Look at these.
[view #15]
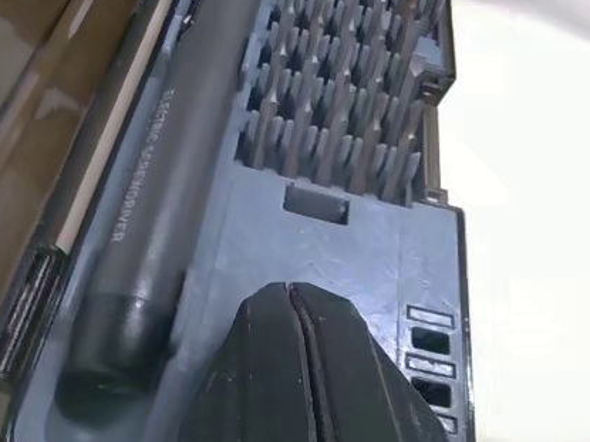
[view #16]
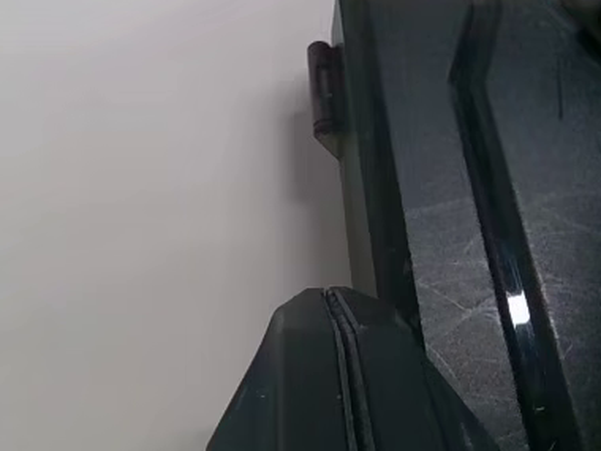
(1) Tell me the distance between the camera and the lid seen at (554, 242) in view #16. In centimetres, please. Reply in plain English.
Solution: The distance between the lens and the lid seen at (554, 242) in view #16 is 10.2 cm.
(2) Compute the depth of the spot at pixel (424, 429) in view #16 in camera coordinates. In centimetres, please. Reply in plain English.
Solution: The range from the camera to the spot at pixel (424, 429) in view #16 is 6.3 cm.
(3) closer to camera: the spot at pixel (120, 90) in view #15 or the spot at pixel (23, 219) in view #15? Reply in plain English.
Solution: Between the spot at pixel (120, 90) in view #15 and the spot at pixel (23, 219) in view #15, the one closer to the camera is the spot at pixel (23, 219) in view #15.
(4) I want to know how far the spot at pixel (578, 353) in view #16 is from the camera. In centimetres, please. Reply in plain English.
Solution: The z-distance from the camera to the spot at pixel (578, 353) in view #16 is 9.2 cm.
